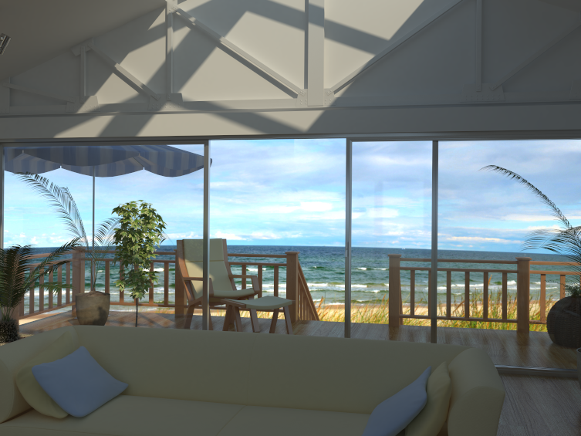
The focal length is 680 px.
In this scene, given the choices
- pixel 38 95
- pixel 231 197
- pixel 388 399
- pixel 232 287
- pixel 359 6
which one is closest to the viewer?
pixel 388 399

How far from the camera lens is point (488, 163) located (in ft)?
18.9

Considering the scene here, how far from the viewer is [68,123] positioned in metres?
6.43

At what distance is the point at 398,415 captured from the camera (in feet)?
9.52

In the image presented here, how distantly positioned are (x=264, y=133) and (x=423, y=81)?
57.0 inches

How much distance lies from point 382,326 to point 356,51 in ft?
7.87

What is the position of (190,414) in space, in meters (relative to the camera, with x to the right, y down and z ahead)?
(-0.48, 0.95, 3.29)

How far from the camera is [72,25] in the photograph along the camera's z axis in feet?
19.8

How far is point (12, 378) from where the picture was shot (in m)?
3.23

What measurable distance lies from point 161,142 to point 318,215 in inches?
259

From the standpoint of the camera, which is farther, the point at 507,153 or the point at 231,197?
the point at 231,197

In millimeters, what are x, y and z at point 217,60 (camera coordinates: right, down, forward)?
(-666, -1445, 6234)

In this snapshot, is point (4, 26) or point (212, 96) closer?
point (4, 26)

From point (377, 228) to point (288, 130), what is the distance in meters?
1.16

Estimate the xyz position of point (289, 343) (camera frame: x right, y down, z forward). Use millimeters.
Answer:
(-5, 671, 3691)

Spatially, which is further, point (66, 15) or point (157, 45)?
point (157, 45)

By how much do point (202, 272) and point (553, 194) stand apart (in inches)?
123

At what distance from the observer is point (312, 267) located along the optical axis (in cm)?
1270

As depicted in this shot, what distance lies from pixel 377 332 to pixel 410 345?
2.38 metres

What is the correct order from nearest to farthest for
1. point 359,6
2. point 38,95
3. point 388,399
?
point 388,399 < point 359,6 < point 38,95

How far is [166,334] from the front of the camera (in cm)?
384

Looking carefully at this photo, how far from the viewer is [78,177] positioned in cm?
655

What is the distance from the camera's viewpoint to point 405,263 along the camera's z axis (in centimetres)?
591
